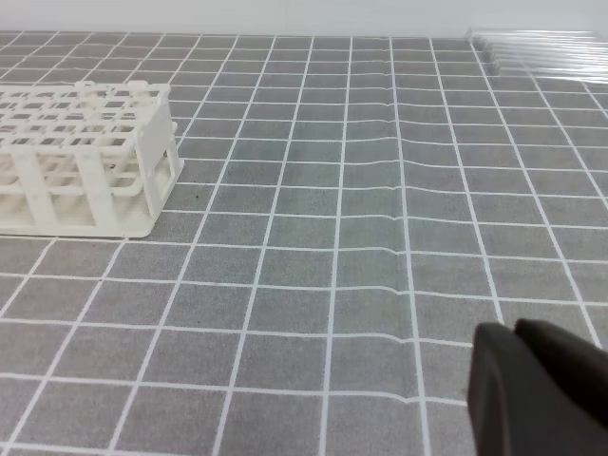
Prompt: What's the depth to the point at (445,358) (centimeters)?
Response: 29.9 centimeters

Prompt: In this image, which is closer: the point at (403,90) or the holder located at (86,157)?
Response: the holder located at (86,157)

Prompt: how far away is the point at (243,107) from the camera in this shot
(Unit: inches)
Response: 21.8 inches

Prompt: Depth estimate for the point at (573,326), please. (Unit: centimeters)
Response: 31.6 centimeters

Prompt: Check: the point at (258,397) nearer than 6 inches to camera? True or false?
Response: false

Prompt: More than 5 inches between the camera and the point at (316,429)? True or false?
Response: true

